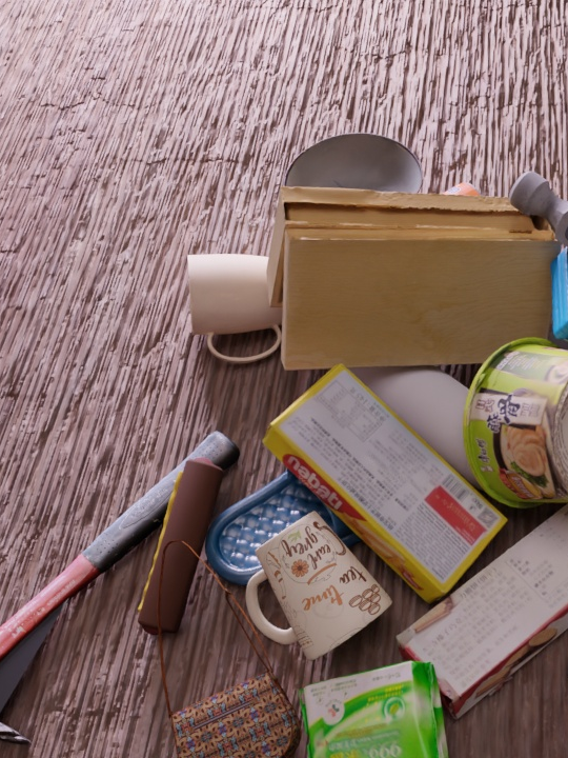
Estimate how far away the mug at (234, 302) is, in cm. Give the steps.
Edges: (234, 253), (234, 364)
Actual size ≈ 11.2 cm
Size in the image = 364 - 253 = 111 px
Focal length ≈ 970 px
Depth = focal length * actual size / size in the image = 970 * 11.2 / 111 = 97.9 cm
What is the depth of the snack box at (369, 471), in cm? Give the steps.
Edges: (298, 398), (471, 565)
Actual size ≈ 20.4 cm
Size in the image = sqrt((471 - 298)^2 + (565 - 398)^2) = 240 px
Depth = focal length * actual size / size in the image = 970 * 20.4 / 240 = 82.5 cm
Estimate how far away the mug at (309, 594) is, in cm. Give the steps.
Edges: (264, 543), (348, 640)
Actual size ≈ 10.5 cm
Size in the image = sqrt((348 - 264)^2 + (640 - 543)^2) = 128 px
Depth = focal length * actual size / size in the image = 970 * 10.5 / 128 = 79.6 cm
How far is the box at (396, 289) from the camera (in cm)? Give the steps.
Edges: (267, 278), (550, 285)
Actual size ≈ 25.9 cm
Size in the image = sqrt((550 - 267)^2 + (285 - 278)^2) = 283 px
Depth = focal length * actual size / size in the image = 970 * 25.9 / 283 = 88.8 cm
